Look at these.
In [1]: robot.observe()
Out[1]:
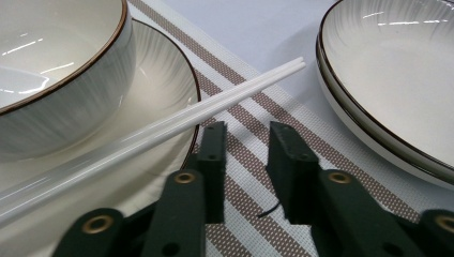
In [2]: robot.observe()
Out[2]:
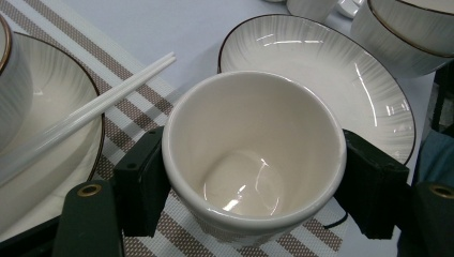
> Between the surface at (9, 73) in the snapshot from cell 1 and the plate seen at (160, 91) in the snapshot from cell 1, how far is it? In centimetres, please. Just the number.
8.2
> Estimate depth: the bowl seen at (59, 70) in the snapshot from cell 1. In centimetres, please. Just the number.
15.3
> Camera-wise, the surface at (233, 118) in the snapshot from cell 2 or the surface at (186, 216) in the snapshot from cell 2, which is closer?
surface at (233, 118) in the snapshot from cell 2
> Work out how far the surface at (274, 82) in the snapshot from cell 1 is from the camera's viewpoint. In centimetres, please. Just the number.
14.6
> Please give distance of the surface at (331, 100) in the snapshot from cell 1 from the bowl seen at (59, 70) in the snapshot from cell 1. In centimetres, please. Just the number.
18.1
